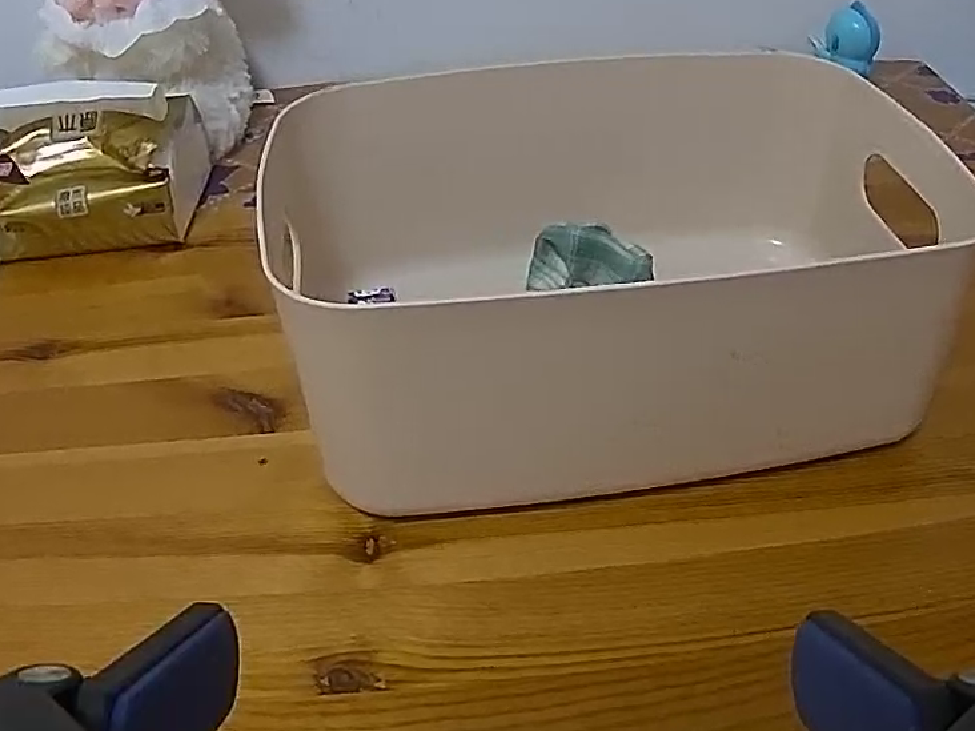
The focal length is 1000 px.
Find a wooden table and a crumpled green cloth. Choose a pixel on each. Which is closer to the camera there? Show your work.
Wooden table: at (545, 621), depth: about 36.9 cm
Crumpled green cloth: at (585, 254), depth: about 47.2 cm
Comparison: 36.9 < 47.2
Closer to the camera: wooden table
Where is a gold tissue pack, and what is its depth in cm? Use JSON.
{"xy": [79, 175], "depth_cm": 56.2}
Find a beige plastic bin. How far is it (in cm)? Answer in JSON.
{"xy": [651, 394], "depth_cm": 36.8}
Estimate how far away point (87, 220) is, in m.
0.565
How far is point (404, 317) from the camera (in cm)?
32.5
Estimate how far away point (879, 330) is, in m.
0.368
